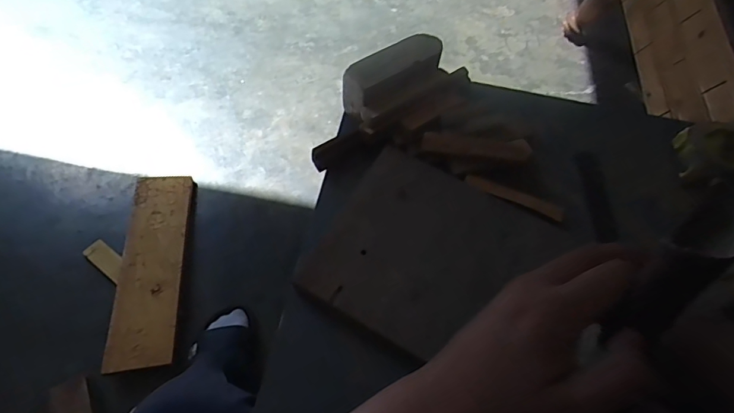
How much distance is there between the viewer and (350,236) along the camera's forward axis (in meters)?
0.384

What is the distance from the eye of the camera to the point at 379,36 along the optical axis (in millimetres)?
1319

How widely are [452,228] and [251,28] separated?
43.67 inches

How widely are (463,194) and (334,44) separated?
100.2 cm

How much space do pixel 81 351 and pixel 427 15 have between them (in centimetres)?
120.8

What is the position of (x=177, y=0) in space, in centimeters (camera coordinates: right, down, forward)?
(-54.4, -59.2, 133.0)

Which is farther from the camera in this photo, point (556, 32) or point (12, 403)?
point (556, 32)

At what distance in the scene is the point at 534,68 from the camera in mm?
1274

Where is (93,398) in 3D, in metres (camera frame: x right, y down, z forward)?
(-0.451, 0.317, 0.763)

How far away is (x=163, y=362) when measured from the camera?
31.25 inches

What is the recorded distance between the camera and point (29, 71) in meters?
1.194

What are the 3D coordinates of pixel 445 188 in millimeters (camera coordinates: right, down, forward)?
(71, -16, 415)

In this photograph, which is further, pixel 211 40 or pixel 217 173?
pixel 211 40

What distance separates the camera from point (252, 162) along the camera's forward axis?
1.065 meters

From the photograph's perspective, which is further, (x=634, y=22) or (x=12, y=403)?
(x=634, y=22)

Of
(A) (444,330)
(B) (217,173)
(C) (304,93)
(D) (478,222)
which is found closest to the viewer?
(A) (444,330)

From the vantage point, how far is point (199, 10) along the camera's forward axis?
1313 millimetres

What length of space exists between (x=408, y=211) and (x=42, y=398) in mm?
736

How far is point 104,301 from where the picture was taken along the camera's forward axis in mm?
870

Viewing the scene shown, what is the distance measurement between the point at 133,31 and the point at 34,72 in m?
0.266

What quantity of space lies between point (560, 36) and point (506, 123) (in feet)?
3.435

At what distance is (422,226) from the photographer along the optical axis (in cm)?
38.9

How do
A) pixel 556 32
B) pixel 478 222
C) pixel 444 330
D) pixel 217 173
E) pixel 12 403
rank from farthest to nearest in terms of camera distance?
pixel 556 32
pixel 217 173
pixel 12 403
pixel 478 222
pixel 444 330
